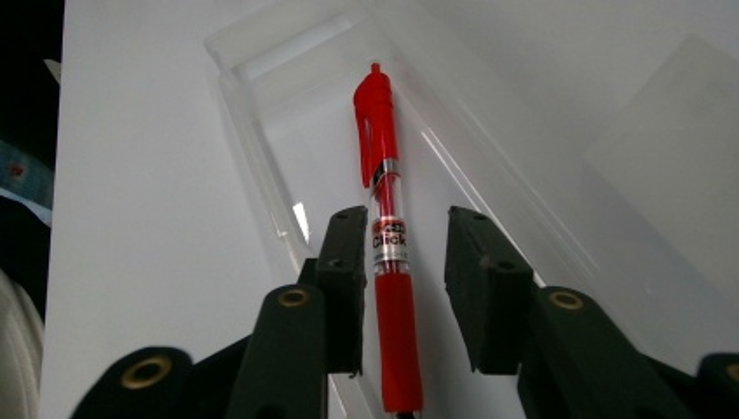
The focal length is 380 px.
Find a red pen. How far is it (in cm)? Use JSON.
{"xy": [373, 95], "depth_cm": 15.3}
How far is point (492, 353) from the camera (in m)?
0.075
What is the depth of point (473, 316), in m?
0.081
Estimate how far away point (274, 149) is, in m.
0.166
